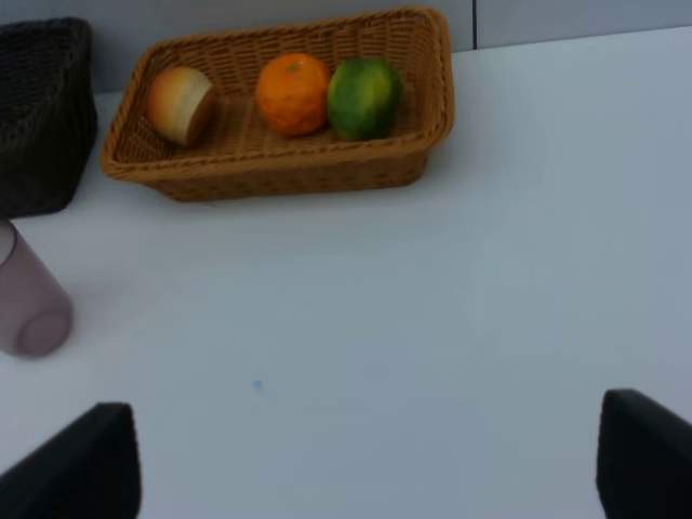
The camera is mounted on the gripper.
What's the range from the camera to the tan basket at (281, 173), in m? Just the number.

0.547

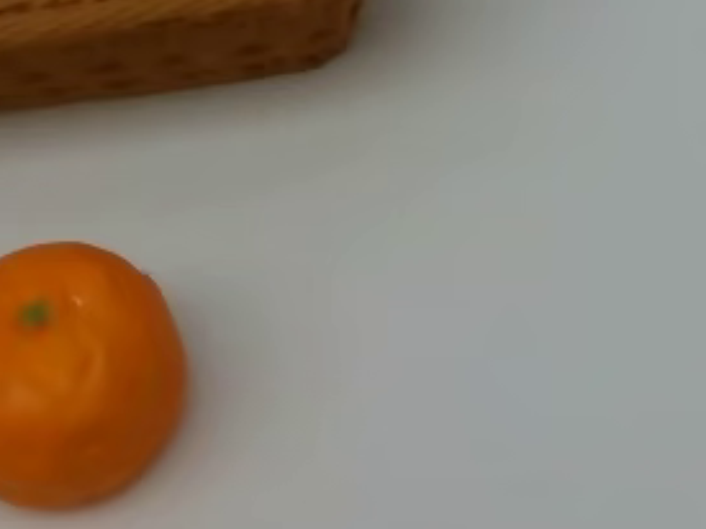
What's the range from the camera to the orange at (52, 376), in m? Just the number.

0.413

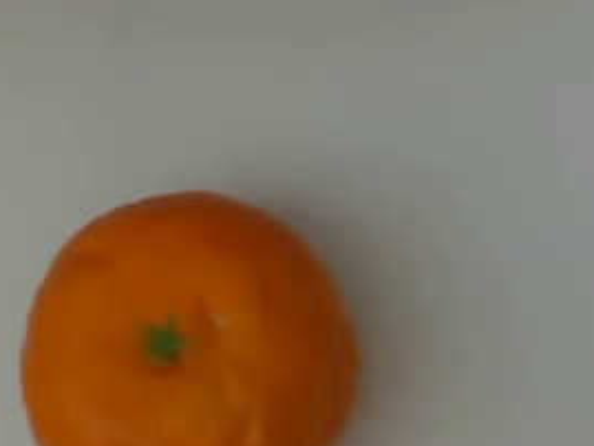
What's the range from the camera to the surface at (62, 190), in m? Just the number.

0.369

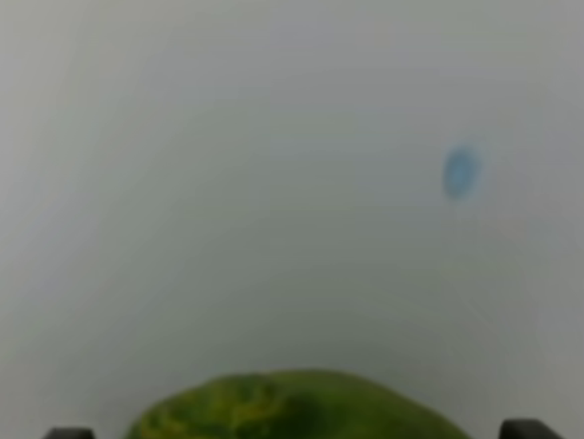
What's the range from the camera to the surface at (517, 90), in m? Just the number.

0.157

